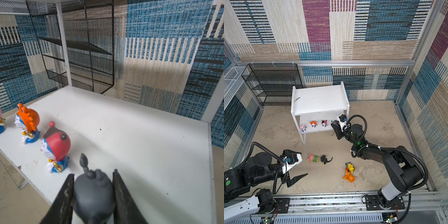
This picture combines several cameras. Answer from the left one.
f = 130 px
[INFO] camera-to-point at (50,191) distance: 0.114 m
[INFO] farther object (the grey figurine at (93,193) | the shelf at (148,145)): The shelf
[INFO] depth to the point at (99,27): 0.482 m
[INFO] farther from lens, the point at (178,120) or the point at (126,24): The point at (126,24)
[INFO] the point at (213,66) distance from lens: 0.366 m
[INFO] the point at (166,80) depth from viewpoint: 0.442 m
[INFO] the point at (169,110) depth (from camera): 0.475 m
